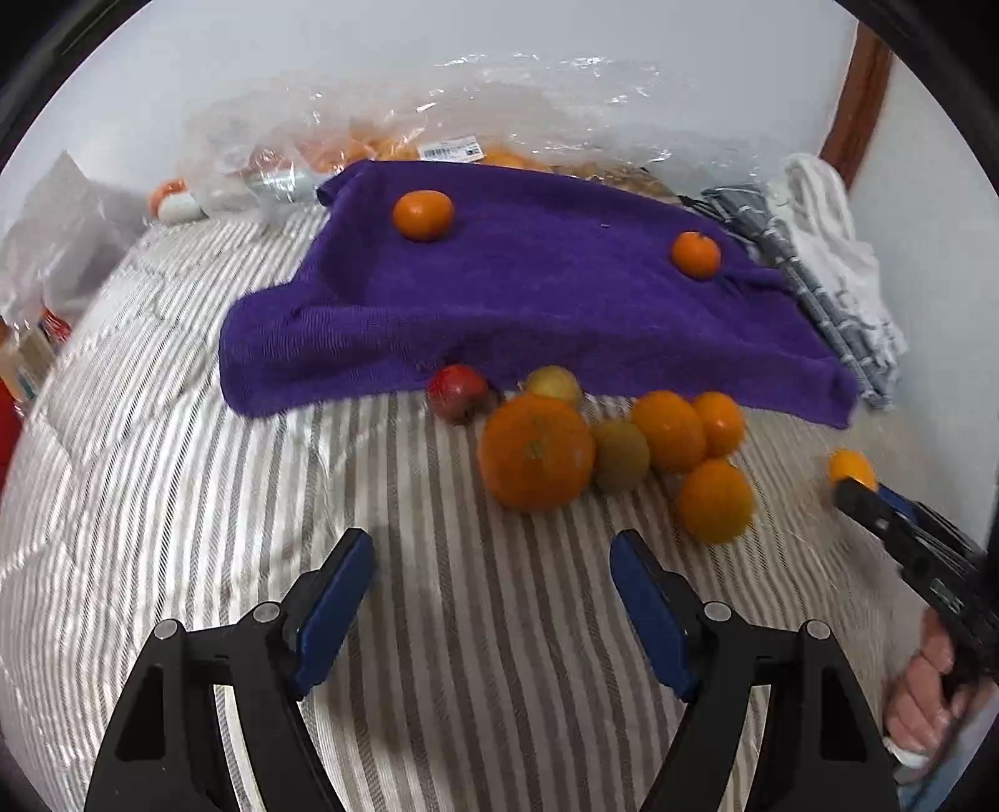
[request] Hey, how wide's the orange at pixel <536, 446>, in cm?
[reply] About 4 cm, judging by the image.
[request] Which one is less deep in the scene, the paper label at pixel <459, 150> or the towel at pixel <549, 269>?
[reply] The nearer one is the towel.
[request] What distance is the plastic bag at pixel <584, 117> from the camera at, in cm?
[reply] About 29 cm from the camera.
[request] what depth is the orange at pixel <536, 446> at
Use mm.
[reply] Roughly 119 mm.
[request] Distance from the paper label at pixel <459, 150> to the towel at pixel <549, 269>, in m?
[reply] Just about 0.18 m.
